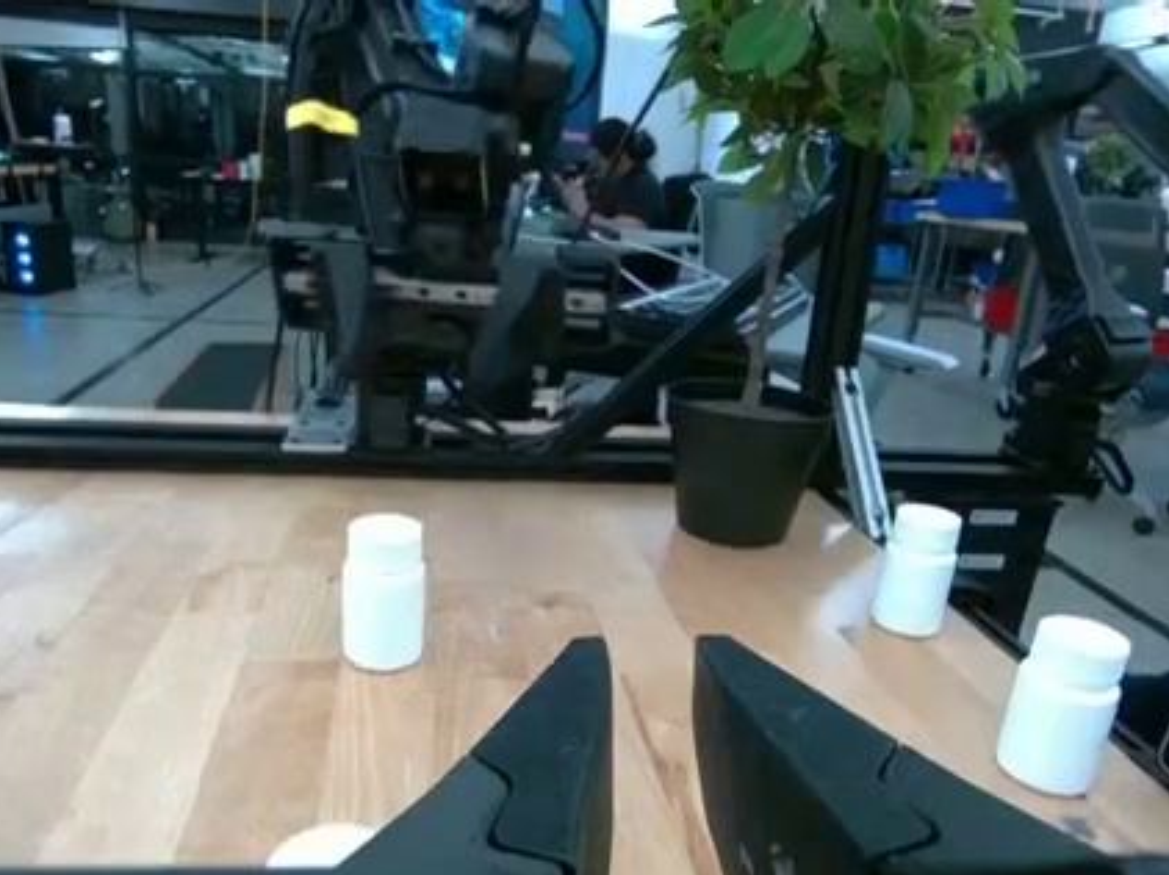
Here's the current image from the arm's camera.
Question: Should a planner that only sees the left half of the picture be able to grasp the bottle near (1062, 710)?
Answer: No.

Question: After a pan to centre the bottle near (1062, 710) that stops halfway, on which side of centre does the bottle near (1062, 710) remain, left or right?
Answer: Right.

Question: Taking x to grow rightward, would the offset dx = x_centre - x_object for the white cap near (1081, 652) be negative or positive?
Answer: Negative.

